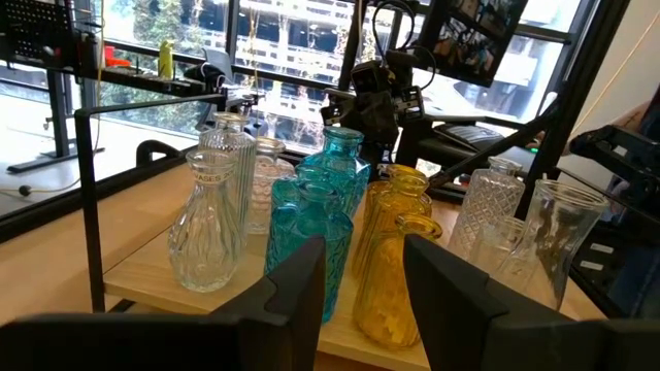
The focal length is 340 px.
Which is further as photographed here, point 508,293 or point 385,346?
point 385,346

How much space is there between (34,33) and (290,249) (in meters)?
2.515

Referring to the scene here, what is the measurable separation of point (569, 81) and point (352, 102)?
430 mm

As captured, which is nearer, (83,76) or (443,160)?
(443,160)

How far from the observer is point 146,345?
36 mm

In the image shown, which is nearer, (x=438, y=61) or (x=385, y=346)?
(x=385, y=346)

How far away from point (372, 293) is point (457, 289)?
0.193 metres

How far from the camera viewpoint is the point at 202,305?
264 millimetres

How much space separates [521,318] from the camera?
0.057 metres

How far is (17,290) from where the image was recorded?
0.293 meters

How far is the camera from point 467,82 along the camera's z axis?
4.224 feet

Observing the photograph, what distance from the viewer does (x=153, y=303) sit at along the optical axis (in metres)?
0.267

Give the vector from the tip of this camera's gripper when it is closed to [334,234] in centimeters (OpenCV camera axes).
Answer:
(-0.9, 1.3, 13.0)

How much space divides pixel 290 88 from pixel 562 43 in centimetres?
273.3

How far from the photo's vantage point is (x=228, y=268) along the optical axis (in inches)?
11.43

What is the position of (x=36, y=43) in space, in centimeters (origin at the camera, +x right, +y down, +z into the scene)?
(-170.1, -83.6, 189.9)

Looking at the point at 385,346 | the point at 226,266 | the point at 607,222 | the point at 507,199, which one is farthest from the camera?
the point at 607,222

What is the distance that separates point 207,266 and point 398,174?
18.7 centimetres

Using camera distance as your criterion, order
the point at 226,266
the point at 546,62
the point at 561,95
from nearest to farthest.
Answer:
the point at 226,266, the point at 561,95, the point at 546,62

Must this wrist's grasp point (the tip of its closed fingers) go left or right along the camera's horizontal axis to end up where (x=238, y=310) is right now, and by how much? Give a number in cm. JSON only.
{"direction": "left", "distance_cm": 2.7}

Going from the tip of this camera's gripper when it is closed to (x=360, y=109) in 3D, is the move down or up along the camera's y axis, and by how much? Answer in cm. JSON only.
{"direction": "up", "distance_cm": 16.8}

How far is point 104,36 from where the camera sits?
2062 millimetres

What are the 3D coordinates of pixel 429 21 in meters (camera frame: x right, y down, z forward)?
(0.283, -0.493, 0.971)

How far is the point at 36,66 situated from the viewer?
1.946 m

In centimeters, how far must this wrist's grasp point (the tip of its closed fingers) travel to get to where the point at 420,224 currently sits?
14.3

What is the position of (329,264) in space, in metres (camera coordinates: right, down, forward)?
(-0.002, 0.055, 0.244)

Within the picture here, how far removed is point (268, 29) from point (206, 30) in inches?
23.57
